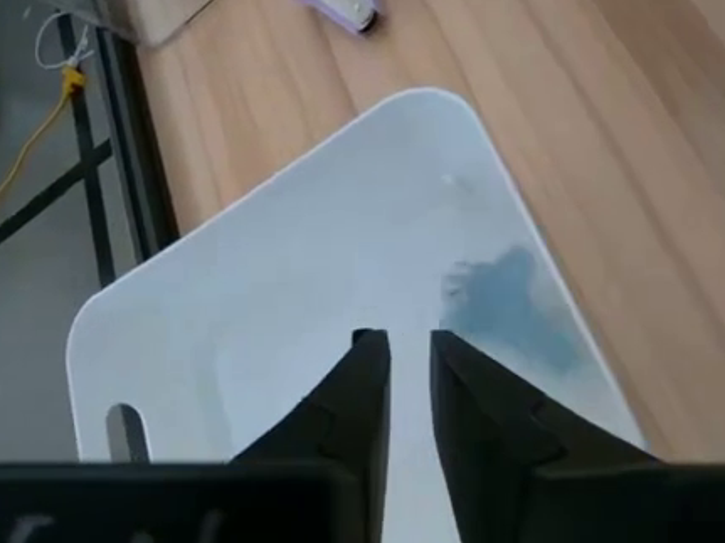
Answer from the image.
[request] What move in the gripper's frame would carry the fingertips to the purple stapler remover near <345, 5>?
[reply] 0.8 in to the left / 3.4 in up / 8.4 in forward
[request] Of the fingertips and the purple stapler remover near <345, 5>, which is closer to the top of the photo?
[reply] the purple stapler remover near <345, 5>
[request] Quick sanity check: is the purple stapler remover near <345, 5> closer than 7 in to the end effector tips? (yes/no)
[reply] no
